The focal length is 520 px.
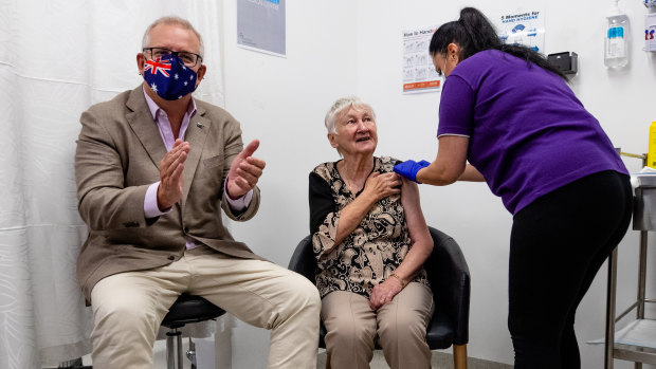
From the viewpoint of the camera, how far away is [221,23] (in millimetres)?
2133

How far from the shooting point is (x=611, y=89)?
7.32 feet

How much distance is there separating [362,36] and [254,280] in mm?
1789

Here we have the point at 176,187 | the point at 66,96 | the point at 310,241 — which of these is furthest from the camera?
the point at 310,241

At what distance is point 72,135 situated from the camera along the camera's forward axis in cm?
164

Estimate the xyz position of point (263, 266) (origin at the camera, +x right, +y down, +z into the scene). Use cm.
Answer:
(-20, 26, 166)

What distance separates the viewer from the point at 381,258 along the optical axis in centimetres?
185

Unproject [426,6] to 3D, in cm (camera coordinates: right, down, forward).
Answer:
(51, -92, 269)

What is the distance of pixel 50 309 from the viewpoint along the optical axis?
1.57 metres

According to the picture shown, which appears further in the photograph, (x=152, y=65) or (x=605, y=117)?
(x=605, y=117)

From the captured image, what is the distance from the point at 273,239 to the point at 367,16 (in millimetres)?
1389

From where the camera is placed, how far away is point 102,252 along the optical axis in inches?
59.3

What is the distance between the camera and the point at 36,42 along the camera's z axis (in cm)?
156

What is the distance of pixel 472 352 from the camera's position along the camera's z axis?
101 inches

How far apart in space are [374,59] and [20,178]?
193 centimetres

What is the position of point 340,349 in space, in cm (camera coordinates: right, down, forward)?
(4, 51, 162)

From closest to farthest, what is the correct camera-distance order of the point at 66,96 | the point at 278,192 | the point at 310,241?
the point at 66,96, the point at 310,241, the point at 278,192

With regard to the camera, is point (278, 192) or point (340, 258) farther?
point (278, 192)

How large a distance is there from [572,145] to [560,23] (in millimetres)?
1322

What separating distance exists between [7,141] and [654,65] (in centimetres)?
236

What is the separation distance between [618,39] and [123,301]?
209cm

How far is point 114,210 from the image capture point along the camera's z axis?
54.5 inches

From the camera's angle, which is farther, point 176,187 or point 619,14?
point 619,14
